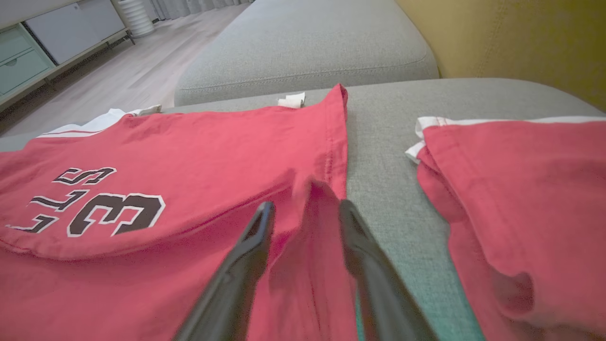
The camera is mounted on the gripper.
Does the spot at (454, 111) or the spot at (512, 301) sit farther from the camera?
The spot at (454, 111).
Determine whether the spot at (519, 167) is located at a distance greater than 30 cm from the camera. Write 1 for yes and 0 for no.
0
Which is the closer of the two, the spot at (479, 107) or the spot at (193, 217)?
The spot at (193, 217).
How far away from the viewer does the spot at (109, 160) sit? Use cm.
Approx. 23.1 cm.
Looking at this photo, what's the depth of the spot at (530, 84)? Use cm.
Approx. 27.1 cm.
